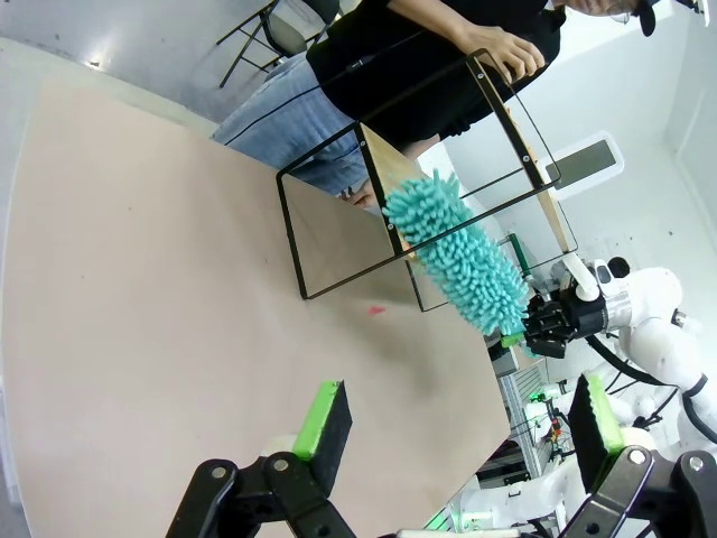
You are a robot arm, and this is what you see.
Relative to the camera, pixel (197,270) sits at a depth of 0.42 meters.
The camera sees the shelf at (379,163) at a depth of 0.54 meters.
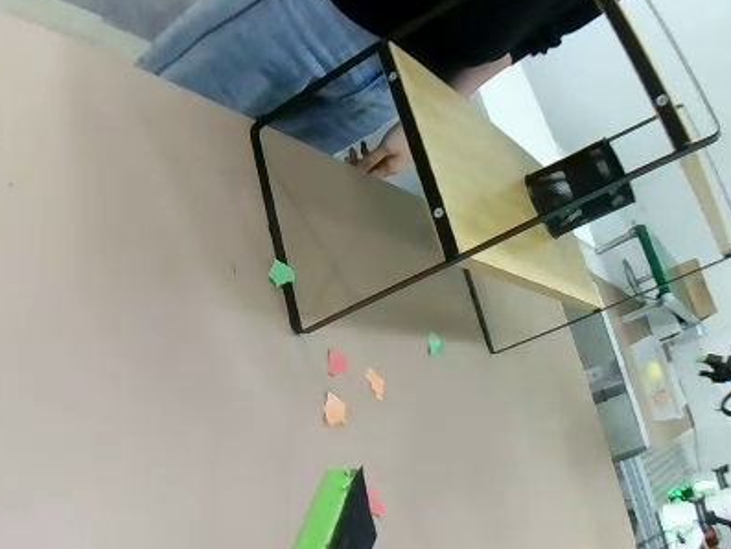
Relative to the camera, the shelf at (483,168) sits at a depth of 0.61 meters.
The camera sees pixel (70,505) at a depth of 0.33 meters.
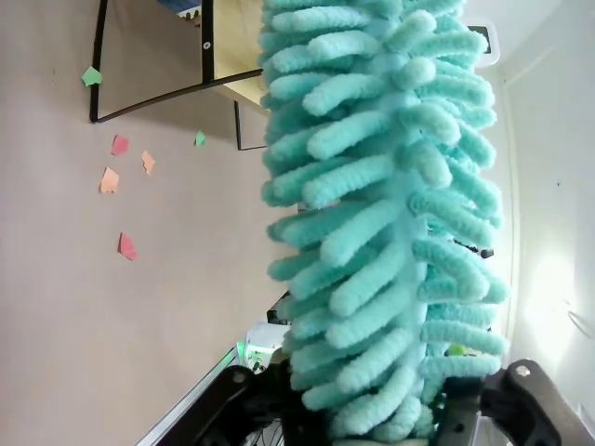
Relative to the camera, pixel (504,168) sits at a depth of 2.80 meters.
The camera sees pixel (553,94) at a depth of 1.95 meters.
